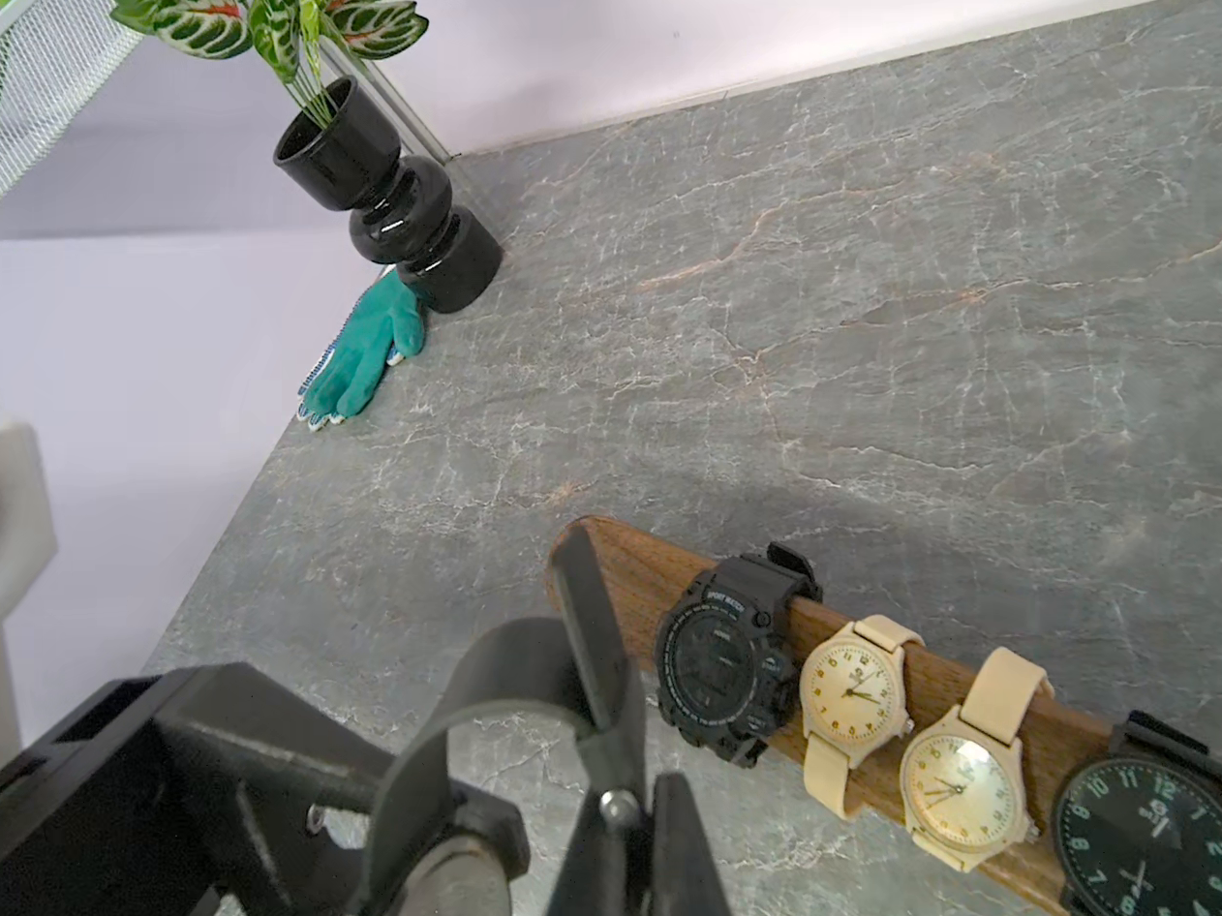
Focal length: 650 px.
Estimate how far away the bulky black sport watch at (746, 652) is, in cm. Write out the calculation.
Actual size ≈ 5.2 cm
Edges: (657, 631), (798, 665)
Size in the image = √((798 − 657)² + (665 − 631)²) = 145 px
Depth = focal length × actual size ÷ size in the image = 650 × 5.2 ÷ 145 = 23.3 cm
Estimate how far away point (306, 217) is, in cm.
73.6
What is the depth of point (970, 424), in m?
0.322
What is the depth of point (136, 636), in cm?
63.5
